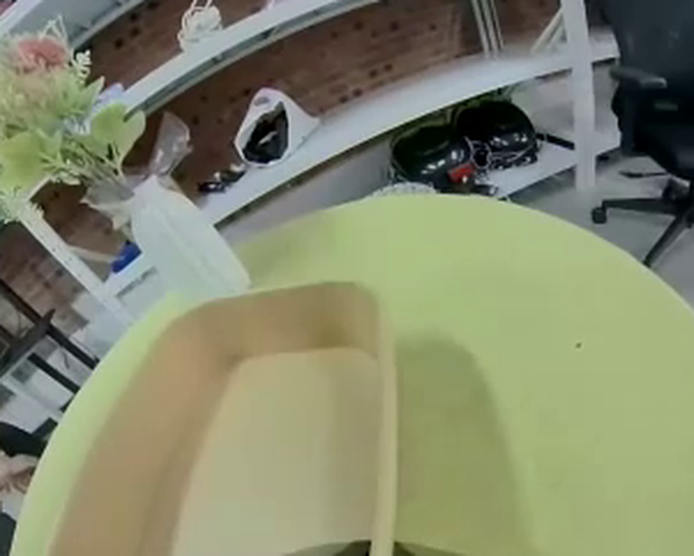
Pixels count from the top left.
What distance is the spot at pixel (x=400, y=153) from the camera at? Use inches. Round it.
Depth: 60 in.

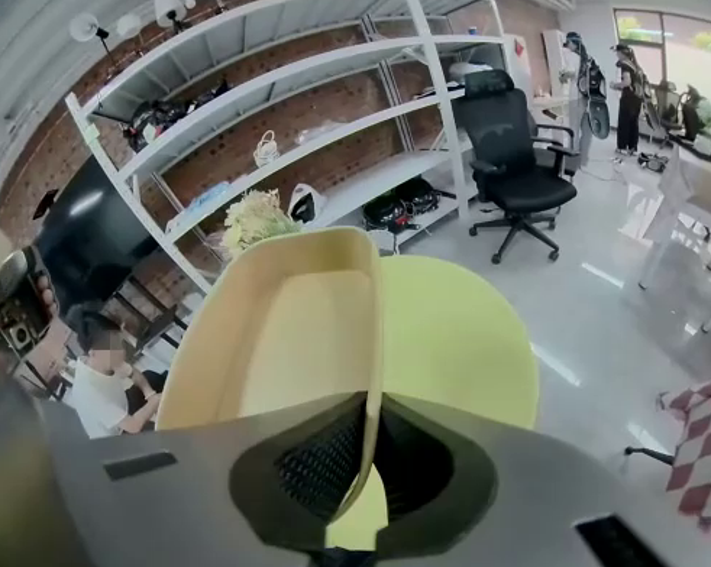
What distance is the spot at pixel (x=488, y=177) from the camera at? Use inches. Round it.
Depth: 50 in.

